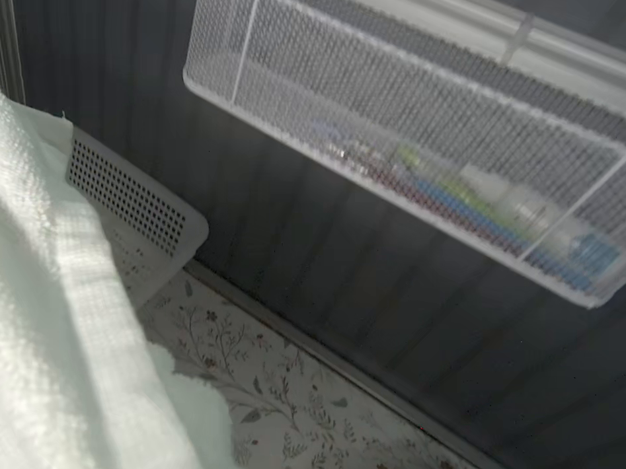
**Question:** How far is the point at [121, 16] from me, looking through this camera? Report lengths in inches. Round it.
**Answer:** 22

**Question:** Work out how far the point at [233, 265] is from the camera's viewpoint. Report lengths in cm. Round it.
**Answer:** 73

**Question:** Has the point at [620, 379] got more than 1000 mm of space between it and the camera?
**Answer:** No

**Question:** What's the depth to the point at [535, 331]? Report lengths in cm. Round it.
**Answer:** 59

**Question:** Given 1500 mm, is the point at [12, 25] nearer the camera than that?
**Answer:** Yes

